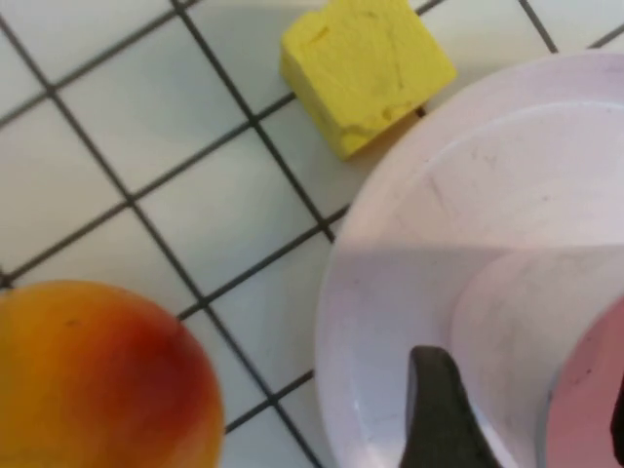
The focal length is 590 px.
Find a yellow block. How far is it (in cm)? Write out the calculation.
Location: (366, 68)
Edges: (302, 103), (421, 20)
Span in pixels = √((421 − 302)² + (103 − 20)²) = 145 px
Physical span ≈ 5.1 cm
Distance from the camera = focal length × physical span ÷ span in pixels = 590 × 5.1 ÷ 145 = 20.8 cm
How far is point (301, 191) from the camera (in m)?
0.23
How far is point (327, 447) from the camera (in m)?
0.23
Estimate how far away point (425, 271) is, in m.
0.23
